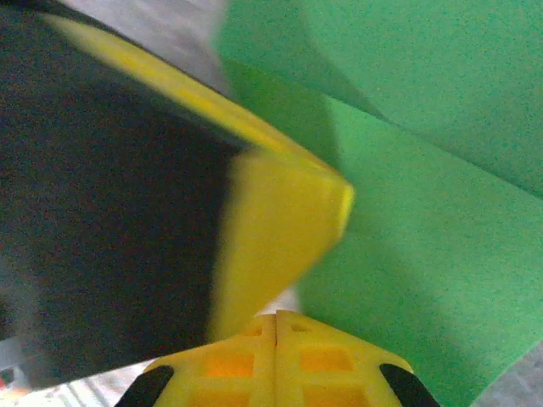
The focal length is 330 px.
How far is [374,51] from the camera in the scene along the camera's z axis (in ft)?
0.23

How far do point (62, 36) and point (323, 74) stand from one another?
53 mm

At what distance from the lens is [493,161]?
0.06 meters

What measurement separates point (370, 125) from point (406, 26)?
2.0cm

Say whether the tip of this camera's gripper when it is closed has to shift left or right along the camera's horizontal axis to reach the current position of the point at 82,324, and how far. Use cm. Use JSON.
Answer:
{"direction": "left", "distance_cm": 3.0}

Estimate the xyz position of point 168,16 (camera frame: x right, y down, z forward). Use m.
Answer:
(-0.033, -0.059, 0.103)

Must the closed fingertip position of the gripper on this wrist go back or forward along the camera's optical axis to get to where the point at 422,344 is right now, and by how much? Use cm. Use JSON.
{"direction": "back", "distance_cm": 1.7}

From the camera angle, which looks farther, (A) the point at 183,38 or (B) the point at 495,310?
(A) the point at 183,38

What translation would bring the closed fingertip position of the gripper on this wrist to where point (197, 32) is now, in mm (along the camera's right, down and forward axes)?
(-23, -86, 4)

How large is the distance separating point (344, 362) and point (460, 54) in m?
0.07

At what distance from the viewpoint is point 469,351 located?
7.0 cm

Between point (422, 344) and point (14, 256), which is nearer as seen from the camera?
point (14, 256)

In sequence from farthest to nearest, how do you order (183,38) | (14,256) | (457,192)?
(183,38)
(457,192)
(14,256)

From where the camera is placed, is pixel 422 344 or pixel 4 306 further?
pixel 422 344

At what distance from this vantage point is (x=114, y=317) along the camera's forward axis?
5.1 centimetres

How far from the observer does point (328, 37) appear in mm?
75

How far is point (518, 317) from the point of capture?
6.4 centimetres

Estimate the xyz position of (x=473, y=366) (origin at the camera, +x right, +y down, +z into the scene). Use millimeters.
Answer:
(43, 35, 70)

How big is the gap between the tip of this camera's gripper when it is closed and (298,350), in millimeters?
24

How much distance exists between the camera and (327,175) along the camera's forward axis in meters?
0.07

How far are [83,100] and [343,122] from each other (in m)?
0.06

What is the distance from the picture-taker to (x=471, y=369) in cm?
7.1

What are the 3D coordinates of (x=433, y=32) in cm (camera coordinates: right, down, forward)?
(3.1, -3.3, 6.3)

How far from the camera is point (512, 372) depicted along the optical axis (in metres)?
0.07

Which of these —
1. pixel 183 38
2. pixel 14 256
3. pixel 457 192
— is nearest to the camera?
pixel 14 256
